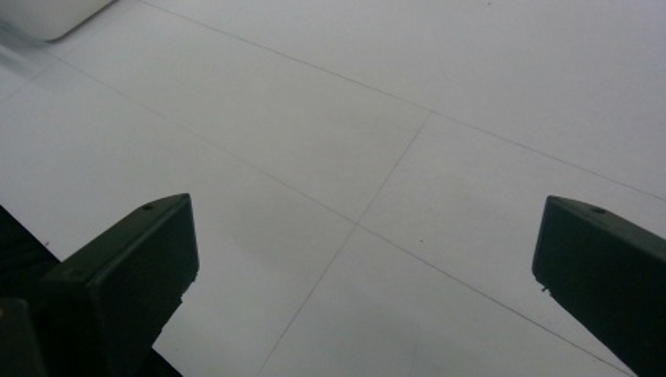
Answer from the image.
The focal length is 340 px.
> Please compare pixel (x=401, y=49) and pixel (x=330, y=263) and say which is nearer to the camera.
Pixel (x=330, y=263)
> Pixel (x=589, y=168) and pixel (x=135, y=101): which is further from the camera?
Pixel (x=135, y=101)
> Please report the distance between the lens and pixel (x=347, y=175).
About 20.6 cm
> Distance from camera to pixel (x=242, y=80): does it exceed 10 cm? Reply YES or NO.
YES
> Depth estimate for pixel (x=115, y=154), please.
About 23.7 cm
